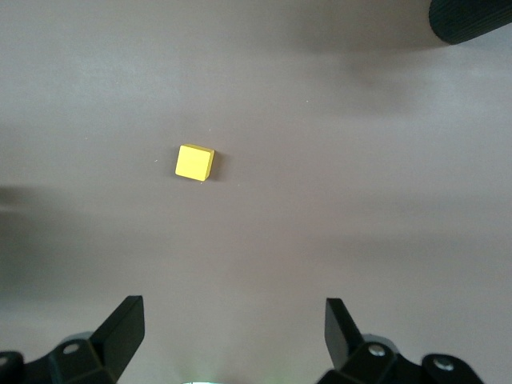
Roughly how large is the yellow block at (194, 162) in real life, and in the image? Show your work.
True span ≈ 5.4 cm
Edges: (178, 158), (211, 166)
Span in pixels = √((211 - 178)² + (166 - 158)²) = 34 px
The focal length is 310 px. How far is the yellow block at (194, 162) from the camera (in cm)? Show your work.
Depth = focal length × true span / span in pixels = 310 × 5.4 / 34 = 49.2 cm
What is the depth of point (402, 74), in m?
0.51
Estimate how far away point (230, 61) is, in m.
0.52
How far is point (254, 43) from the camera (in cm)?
50.8
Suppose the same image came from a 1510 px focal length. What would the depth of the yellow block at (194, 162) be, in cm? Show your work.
Depth = focal length × true span / span in pixels = 1510 × 5.4 / 34 = 239.8 cm
